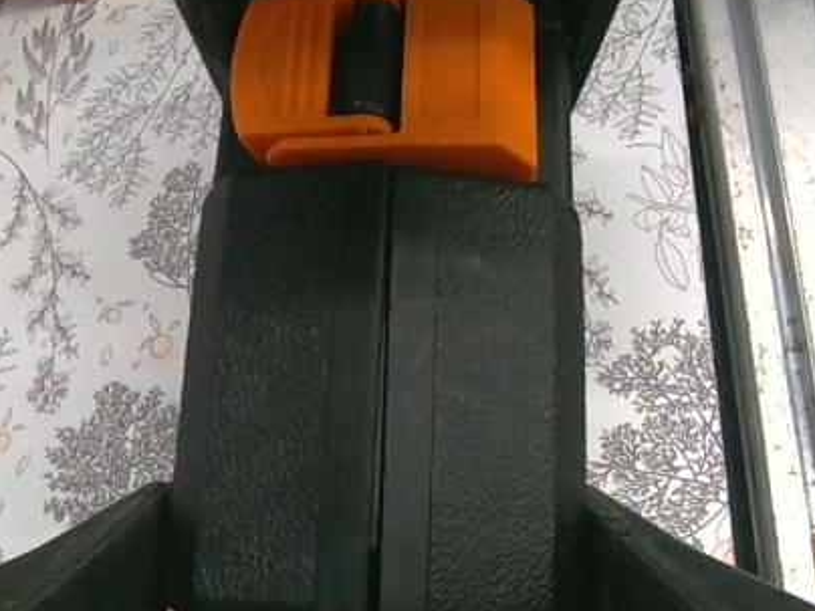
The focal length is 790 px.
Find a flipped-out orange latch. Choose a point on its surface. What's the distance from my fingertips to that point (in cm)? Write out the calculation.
Where the fingertips would meet: at (368, 499), depth ≈ 14.9 cm
Flipped-out orange latch: at (471, 27), depth ≈ 13.6 cm
Ahead = object depth − fingertip depth = 13.6 − 14.9 = -1.3 cm
Right of the fingertips ≈ 1.8 cm
Down from the fingertips ≈ -8.4 cm
Total distance = √(ahead² + right² + down²) = √((-1.3)² + 1.8² + (-8.4)²) = 8.7 cm
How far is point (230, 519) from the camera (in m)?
0.118
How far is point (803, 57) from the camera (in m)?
0.282
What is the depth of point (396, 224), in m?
0.126
